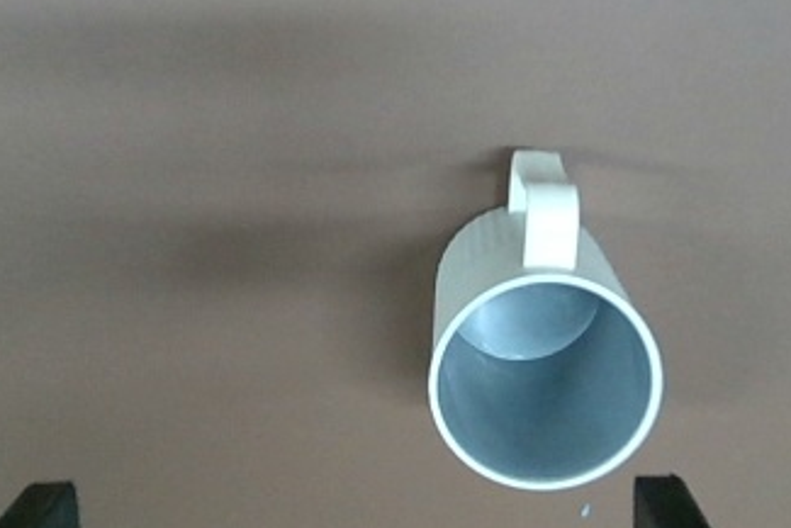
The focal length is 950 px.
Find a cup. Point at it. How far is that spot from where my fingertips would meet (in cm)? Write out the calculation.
Where the fingertips would meet: at (360, 492), depth: about 16.4 cm
Cup: at (548, 378), depth: about 39.6 cm
Forward = object depth - fingertip depth = 39.6 - 16.4 = 23.2 cm
Right of the fingertips: about 6.4 cm
Down from the fingertips: about 3.6 cm
Total distance = sqrt(forward^2 + right^2 + down^2) = sqrt(23.2^2 + 6.4^2 + 3.6^2) = 24.3 cm
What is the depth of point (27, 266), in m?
0.415
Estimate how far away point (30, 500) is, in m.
0.141
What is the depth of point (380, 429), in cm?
43.1
